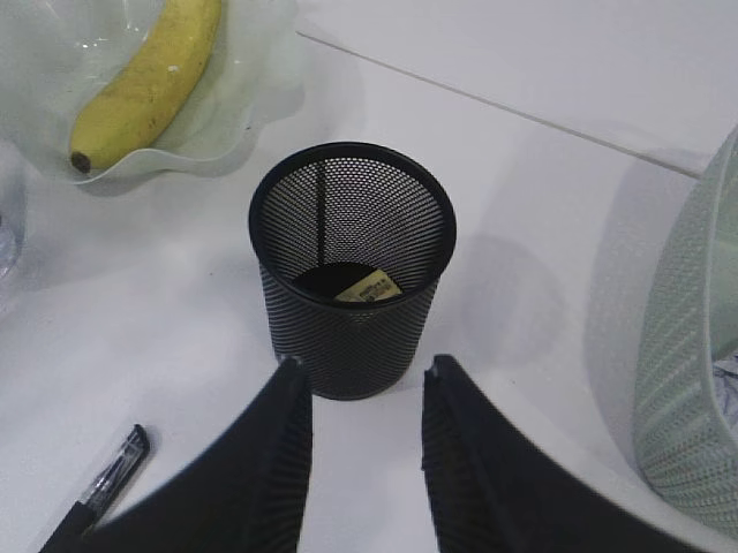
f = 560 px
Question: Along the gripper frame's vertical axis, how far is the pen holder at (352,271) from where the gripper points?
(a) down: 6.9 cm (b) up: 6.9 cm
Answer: a

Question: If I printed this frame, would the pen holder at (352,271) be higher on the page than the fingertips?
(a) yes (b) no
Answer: a

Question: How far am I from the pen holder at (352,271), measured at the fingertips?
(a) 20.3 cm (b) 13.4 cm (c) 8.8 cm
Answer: a

